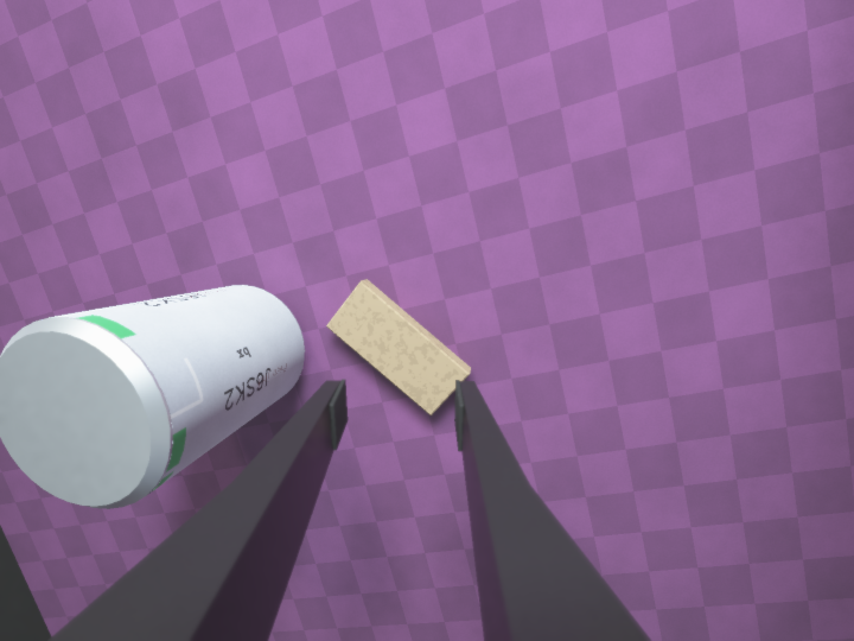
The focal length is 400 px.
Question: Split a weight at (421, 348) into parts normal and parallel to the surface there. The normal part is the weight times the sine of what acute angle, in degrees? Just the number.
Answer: 90

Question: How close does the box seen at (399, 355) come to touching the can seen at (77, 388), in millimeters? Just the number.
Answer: 19

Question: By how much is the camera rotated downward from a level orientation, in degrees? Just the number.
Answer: 75

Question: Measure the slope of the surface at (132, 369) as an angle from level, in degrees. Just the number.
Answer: 44

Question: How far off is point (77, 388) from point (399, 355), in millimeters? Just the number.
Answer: 133

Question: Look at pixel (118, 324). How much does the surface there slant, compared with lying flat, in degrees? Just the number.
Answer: 90

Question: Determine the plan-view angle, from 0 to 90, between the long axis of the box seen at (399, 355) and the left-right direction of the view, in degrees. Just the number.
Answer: 39

